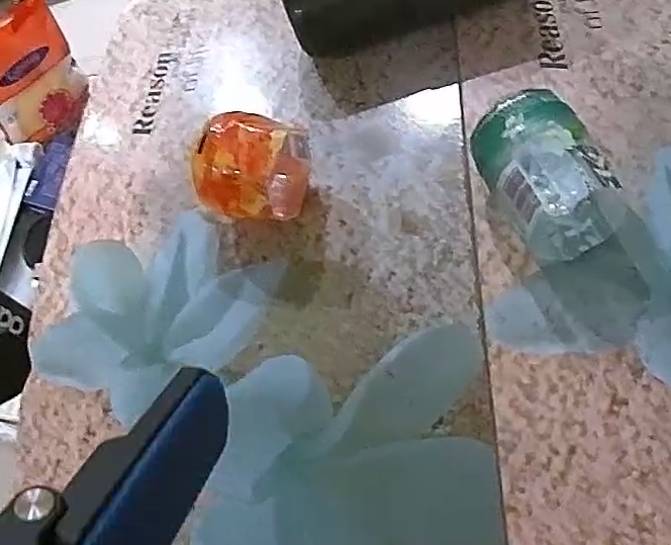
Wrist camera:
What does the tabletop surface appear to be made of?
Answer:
The surface appears to be speckled stone, such as granite, or a material printed to resemble it.
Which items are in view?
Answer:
Orange container, green container, dark object, orange packet, blue-and-black gripper part, floral-patterned surface
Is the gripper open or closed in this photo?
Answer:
This cannot be determined with certainty, as only one finger-like part is clearly visible at the lower left.
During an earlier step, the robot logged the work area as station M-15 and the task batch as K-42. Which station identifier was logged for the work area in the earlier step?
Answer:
The work area was logged as station M-15.
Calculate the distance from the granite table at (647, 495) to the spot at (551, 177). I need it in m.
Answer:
Around 0.166 meters, point to point.
